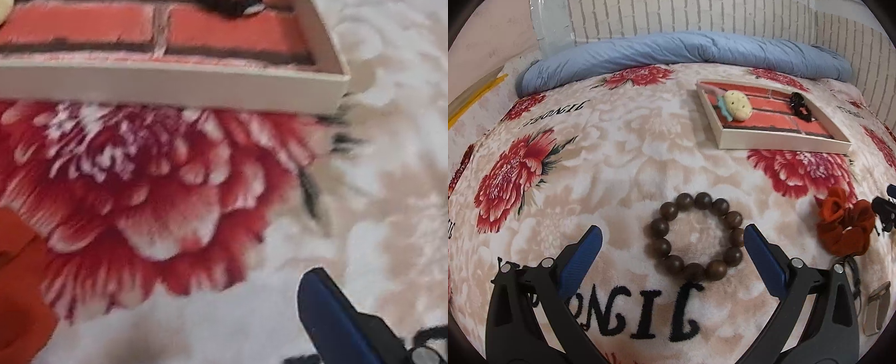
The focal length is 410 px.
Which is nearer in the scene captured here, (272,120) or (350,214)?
(350,214)

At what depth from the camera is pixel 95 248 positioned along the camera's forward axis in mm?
190

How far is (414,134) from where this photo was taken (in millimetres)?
266

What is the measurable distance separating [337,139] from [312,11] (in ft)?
0.376

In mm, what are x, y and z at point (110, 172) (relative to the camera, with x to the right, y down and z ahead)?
(-62, -5, 219)

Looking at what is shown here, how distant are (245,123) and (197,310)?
0.123m

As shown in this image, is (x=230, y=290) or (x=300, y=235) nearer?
(x=230, y=290)

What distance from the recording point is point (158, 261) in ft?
0.630

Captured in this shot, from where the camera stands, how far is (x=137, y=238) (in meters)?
0.198

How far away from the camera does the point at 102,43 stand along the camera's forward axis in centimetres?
28.3

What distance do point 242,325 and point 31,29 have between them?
26.8 centimetres

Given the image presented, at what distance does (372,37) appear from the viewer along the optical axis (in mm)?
327

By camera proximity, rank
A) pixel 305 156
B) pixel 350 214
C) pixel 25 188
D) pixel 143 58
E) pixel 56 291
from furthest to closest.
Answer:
pixel 143 58, pixel 305 156, pixel 350 214, pixel 25 188, pixel 56 291

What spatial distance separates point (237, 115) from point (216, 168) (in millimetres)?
43

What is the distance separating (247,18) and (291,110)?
0.370 feet

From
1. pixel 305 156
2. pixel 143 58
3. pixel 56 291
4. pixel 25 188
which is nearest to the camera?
pixel 56 291

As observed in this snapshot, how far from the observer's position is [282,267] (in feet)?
0.659

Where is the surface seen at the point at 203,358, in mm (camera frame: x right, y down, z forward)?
(-6, 77, 168)

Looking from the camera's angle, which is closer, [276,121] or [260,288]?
[260,288]

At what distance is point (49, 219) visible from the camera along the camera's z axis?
0.195 meters

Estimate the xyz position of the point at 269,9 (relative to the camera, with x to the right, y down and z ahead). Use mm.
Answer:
(45, -149, 340)

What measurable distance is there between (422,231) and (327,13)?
22.0 cm

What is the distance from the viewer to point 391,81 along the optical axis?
0.970 feet
